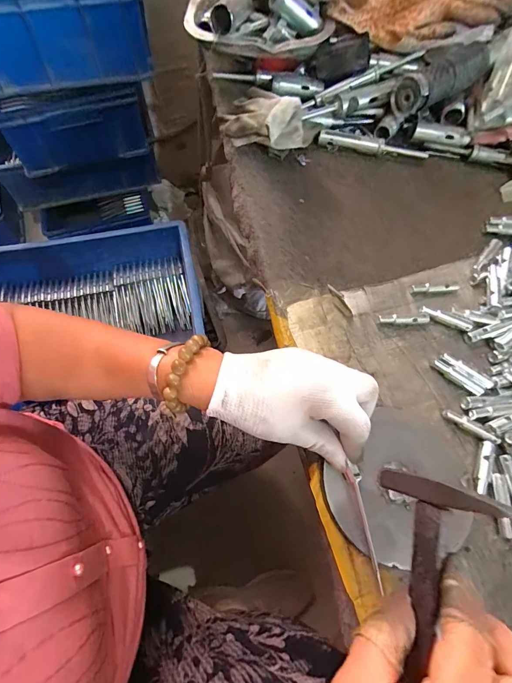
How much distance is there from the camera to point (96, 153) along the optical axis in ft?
2.61

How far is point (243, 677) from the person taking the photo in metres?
0.33

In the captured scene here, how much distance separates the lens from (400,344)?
36.5 centimetres

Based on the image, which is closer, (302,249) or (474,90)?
(302,249)

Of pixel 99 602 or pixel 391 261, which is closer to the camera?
pixel 99 602

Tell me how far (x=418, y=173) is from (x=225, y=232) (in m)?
0.49

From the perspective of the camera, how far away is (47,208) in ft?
2.95

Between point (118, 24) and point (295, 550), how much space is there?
1.15 meters

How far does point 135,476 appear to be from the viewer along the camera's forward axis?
400mm

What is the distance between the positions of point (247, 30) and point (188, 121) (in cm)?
93.3

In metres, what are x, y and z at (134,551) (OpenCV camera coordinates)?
(-0.138, 0.237, 0.348)

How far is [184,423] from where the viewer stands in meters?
0.40

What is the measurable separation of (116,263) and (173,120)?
0.85 meters

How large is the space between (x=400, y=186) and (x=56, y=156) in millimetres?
741

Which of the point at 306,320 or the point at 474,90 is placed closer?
the point at 306,320

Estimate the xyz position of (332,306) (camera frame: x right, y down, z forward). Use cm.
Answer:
(7.6, -3.3, 36.3)

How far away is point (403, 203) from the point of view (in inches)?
17.32

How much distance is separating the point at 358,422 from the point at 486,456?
0.498 ft

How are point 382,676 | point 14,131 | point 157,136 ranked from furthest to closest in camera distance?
point 157,136, point 14,131, point 382,676

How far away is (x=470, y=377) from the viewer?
0.35m

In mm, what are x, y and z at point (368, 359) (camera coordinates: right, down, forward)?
(109, 20, 351)

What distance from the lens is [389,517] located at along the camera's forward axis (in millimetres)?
287

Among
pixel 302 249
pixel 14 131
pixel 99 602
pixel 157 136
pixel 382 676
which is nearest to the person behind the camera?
pixel 382 676
